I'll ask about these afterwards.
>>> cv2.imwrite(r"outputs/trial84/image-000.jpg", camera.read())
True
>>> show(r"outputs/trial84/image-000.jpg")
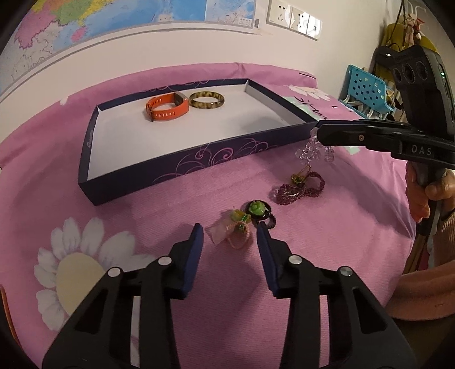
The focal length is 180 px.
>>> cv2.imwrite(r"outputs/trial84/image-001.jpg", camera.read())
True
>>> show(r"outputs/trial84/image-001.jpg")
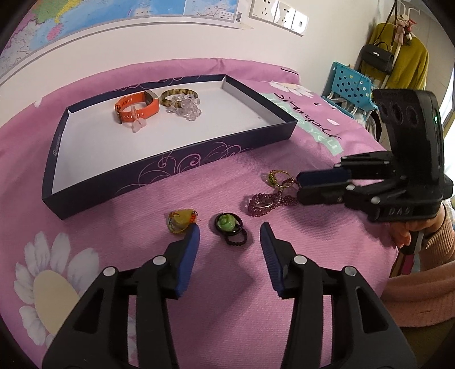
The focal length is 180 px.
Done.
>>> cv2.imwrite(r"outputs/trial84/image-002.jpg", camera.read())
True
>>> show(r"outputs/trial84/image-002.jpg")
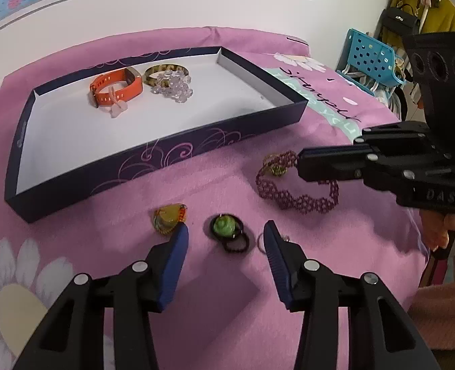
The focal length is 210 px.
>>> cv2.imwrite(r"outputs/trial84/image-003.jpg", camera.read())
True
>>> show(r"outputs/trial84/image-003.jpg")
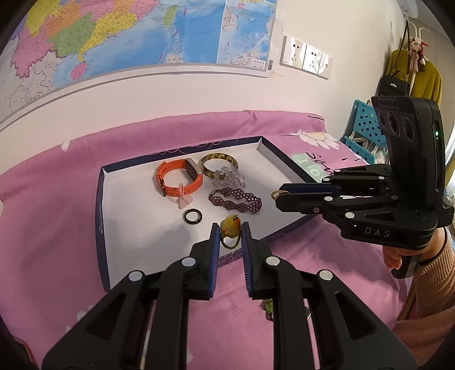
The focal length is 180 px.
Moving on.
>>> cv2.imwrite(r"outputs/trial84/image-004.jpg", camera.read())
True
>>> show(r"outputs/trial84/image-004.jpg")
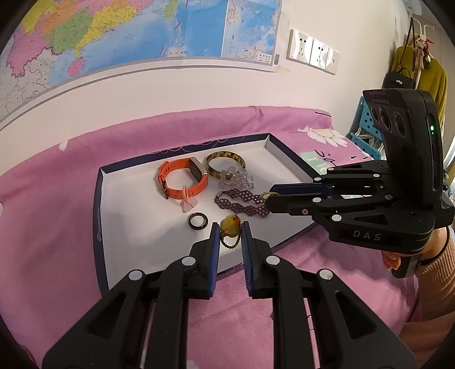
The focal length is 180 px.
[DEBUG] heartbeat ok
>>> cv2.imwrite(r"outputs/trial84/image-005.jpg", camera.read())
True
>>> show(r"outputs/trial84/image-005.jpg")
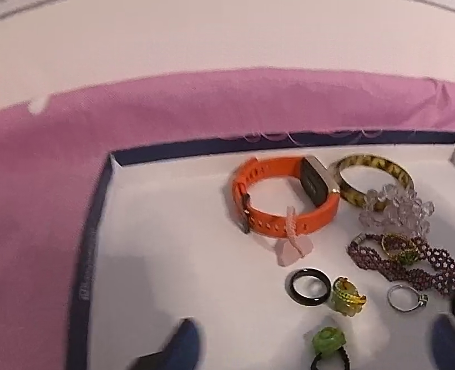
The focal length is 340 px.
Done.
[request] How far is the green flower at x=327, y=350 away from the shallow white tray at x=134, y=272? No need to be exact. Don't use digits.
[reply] eleven centimetres
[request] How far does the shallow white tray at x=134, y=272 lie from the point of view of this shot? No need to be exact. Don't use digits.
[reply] eighteen centimetres
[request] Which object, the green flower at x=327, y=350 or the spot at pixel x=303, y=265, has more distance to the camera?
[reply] the spot at pixel x=303, y=265
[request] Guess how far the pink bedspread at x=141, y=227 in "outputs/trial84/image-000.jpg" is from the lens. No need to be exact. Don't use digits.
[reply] twelve centimetres
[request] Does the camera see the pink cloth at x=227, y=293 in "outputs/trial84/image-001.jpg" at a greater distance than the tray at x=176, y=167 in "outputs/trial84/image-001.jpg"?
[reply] nope
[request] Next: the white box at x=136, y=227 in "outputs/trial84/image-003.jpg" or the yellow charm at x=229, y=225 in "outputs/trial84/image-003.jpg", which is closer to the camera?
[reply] the yellow charm
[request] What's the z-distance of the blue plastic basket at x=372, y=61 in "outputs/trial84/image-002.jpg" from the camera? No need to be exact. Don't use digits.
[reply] fifty-four centimetres
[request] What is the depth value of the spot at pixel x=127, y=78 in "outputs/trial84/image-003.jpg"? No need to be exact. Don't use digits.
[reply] twenty-three centimetres
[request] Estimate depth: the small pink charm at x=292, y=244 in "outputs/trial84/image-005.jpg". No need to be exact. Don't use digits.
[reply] seventeen centimetres
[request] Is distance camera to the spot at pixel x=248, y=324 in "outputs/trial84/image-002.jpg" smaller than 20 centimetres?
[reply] yep
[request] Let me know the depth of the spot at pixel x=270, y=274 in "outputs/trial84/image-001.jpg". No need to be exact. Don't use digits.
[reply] eight centimetres
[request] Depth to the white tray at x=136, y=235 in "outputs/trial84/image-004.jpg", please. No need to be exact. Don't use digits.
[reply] sixteen centimetres
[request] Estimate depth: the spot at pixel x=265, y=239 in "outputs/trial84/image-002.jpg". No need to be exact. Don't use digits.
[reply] eleven centimetres
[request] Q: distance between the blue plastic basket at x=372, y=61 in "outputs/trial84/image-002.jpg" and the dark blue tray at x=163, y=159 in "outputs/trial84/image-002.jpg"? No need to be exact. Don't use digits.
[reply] eighty-five centimetres
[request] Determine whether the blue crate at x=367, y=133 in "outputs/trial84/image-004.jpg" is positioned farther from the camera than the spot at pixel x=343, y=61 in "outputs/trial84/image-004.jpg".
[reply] yep
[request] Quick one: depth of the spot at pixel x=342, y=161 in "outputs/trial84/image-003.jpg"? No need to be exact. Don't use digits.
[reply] thirty-five centimetres
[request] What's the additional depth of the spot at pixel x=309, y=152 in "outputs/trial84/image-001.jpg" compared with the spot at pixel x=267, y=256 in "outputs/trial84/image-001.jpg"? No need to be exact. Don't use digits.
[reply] twelve centimetres
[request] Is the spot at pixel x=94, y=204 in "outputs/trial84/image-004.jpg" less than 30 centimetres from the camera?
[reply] yep
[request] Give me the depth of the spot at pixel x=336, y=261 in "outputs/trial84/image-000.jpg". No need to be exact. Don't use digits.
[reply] twelve centimetres
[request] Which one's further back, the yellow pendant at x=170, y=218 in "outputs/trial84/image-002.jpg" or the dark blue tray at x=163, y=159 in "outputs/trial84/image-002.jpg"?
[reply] the dark blue tray
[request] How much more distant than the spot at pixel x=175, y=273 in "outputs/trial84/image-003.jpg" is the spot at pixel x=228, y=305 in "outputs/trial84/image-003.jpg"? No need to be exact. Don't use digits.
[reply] seven centimetres
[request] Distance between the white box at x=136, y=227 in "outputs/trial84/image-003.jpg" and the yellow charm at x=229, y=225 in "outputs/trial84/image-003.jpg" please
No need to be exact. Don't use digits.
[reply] twelve centimetres
